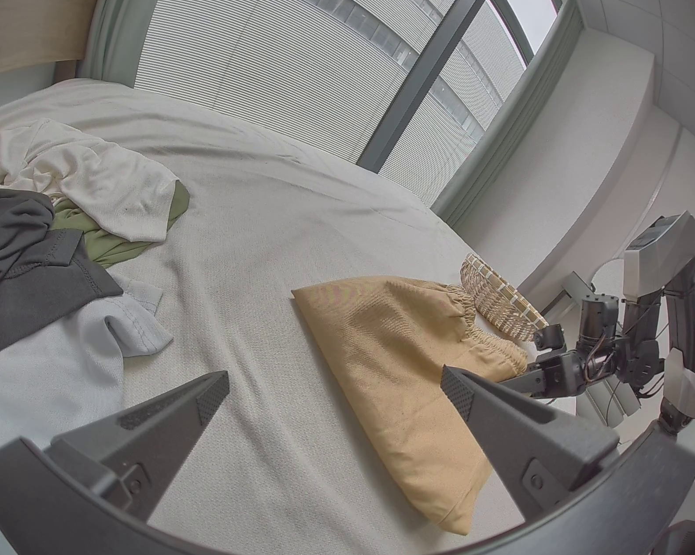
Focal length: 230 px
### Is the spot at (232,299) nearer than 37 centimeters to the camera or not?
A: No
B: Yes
B

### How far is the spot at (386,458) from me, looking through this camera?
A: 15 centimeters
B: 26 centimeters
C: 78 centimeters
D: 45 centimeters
A

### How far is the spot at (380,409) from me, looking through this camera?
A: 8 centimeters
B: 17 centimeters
B

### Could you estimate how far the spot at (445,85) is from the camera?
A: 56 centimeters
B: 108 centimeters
B

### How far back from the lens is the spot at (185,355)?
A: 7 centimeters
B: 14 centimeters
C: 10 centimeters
B

